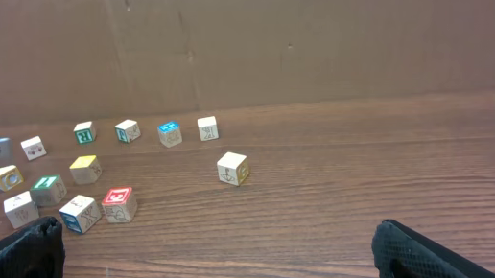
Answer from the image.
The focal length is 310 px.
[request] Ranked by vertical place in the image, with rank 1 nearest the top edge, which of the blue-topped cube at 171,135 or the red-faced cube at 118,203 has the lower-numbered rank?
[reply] The blue-topped cube
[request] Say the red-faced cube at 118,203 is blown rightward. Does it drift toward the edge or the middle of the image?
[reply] The middle
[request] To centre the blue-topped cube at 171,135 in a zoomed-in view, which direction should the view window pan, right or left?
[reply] Left
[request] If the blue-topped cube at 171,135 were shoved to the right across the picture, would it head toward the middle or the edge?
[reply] The middle
